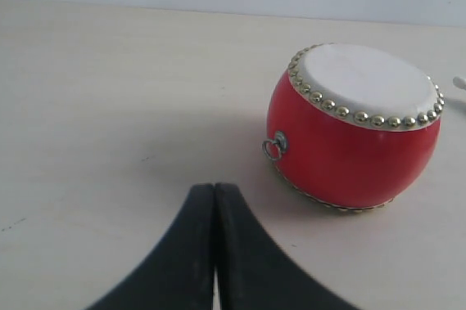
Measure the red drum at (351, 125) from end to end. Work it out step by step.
Actual span ≈ 14.1 cm
Opposite edges: (314, 199), (387, 54)
Span in the image = √((387 - 314)² + (199 - 54)²) = 162 px
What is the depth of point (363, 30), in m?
0.671
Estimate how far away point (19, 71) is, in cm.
47.3
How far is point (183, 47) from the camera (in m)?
0.561
